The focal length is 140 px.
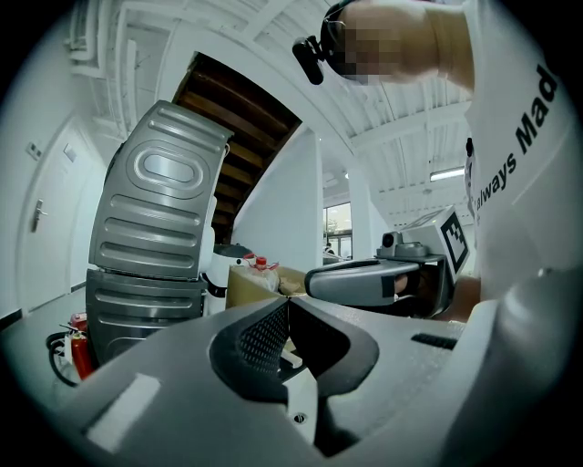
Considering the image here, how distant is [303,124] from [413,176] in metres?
2.592

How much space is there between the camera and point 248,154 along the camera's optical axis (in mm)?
1492

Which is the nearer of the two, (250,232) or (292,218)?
(292,218)

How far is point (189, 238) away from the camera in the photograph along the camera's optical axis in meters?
0.516

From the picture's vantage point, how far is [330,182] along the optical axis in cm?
312.4

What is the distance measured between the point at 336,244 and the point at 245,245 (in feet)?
13.158

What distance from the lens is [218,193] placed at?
1.717m

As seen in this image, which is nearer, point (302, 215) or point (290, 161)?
point (302, 215)

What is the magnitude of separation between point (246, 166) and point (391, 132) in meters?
1.884

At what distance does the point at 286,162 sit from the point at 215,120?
0.926 metres

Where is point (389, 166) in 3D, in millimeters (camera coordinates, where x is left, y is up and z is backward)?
(-1804, 1214, -2079)

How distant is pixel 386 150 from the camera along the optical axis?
67.60 inches

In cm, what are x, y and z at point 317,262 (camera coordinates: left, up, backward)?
(-20.8, -24.3, -108.2)

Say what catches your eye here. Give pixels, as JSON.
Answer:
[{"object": "grey ribbed appliance", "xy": [156, 228]}]

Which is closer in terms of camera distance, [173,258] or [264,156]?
[173,258]

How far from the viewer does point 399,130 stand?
1.173 metres

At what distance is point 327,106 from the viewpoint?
3.851 ft

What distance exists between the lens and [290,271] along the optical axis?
1169 millimetres
